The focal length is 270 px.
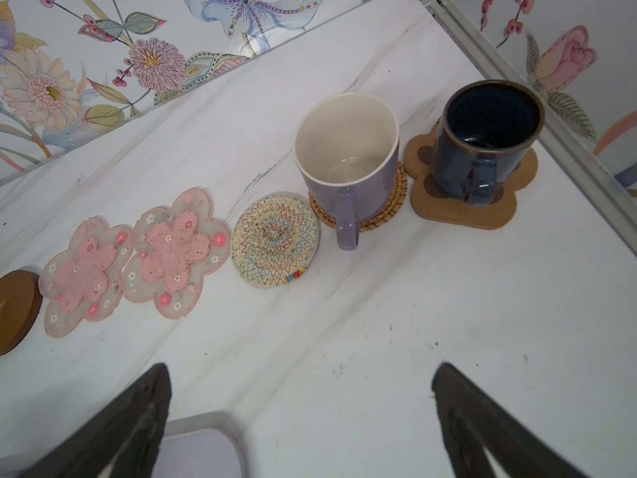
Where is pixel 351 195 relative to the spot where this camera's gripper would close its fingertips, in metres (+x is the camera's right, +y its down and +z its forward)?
(0.033, -0.078, 0.113)

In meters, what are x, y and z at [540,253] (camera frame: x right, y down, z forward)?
(0.189, 0.011, 0.245)

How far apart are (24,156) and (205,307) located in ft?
1.764

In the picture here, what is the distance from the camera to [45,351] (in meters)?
0.319

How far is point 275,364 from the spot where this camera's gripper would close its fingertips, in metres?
0.179

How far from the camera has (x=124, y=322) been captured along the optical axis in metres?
0.310

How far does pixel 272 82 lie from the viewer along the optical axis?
392mm

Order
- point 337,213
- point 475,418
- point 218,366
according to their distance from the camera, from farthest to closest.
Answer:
point 218,366, point 337,213, point 475,418

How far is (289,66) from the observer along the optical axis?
0.395 m

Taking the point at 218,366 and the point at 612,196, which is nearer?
the point at 218,366

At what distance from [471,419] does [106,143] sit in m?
0.583

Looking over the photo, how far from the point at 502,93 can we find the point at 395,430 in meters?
0.261

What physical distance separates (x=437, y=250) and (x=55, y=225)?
21.56 inches

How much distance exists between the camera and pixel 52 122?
1.452 feet

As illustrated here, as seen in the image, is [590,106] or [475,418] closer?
[475,418]

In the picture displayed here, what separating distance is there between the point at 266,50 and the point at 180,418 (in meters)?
0.502

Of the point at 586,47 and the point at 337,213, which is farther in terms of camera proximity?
the point at 586,47

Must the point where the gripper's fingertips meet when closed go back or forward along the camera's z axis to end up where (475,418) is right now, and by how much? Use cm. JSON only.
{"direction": "back", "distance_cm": 1.7}

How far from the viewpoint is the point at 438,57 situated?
338 millimetres

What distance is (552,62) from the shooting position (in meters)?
0.314

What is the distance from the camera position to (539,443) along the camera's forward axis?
6.7 cm

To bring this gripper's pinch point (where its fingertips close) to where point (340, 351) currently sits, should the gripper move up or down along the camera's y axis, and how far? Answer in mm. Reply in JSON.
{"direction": "down", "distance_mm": 50}

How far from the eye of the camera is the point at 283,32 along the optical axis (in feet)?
1.443

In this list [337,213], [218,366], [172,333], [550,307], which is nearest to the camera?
[337,213]

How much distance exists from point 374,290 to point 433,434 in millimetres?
110

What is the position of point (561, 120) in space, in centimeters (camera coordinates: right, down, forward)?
(28.3, -13.0, 32.8)

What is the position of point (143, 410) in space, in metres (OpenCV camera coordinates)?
(-0.052, 0.048, 0.078)
